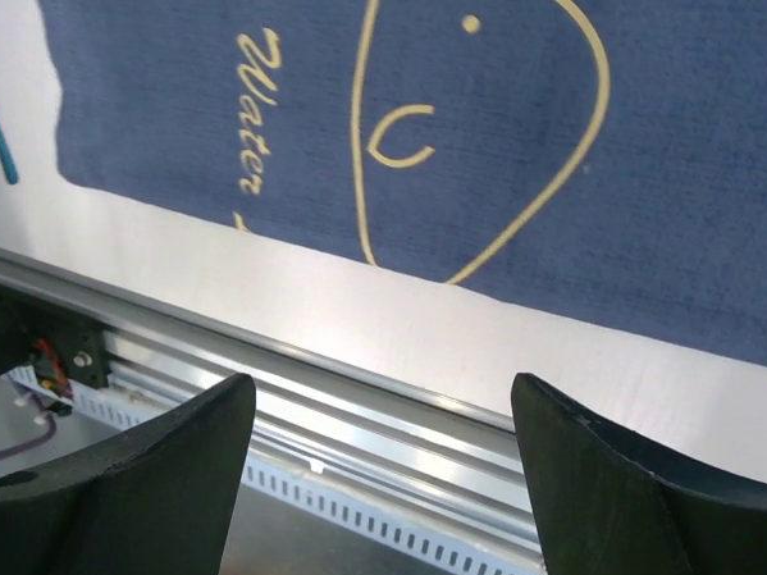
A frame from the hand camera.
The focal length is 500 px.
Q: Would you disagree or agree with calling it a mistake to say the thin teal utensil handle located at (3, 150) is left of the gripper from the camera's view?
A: disagree
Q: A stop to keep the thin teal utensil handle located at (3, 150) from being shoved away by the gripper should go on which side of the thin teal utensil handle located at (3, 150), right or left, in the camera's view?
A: left
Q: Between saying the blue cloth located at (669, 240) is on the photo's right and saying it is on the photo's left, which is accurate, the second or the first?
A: the first
